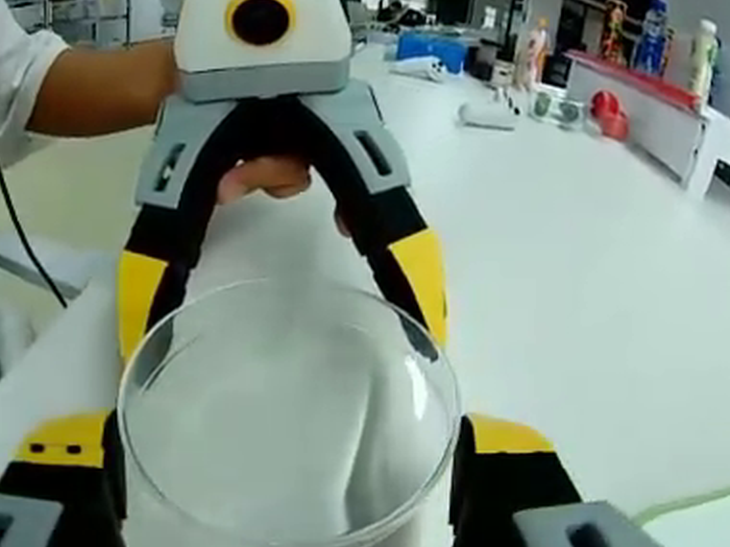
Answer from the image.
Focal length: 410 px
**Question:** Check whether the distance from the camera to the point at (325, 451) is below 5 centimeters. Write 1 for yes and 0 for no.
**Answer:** 0

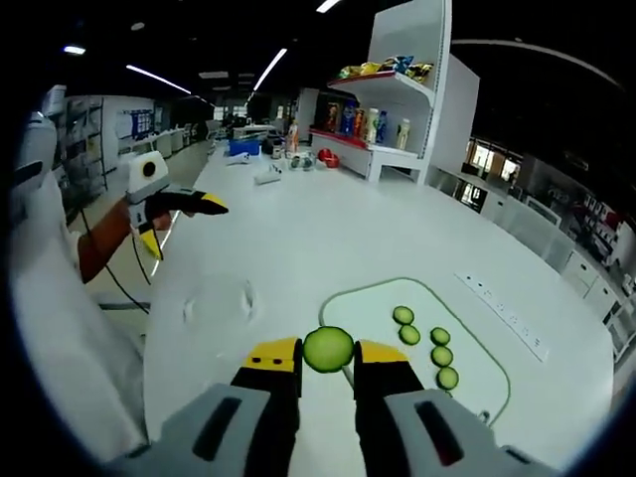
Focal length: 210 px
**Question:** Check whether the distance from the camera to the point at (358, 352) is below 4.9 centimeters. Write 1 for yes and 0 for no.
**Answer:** 0

